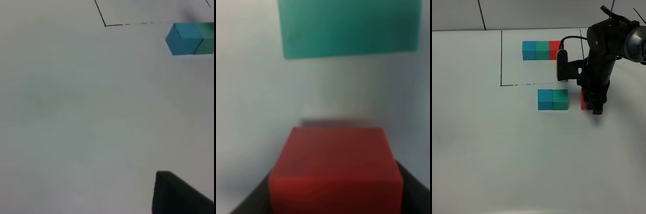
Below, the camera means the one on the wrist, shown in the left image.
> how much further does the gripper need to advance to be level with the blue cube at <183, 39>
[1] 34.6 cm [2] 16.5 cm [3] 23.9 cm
1
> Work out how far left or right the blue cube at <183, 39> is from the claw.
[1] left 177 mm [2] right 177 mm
2
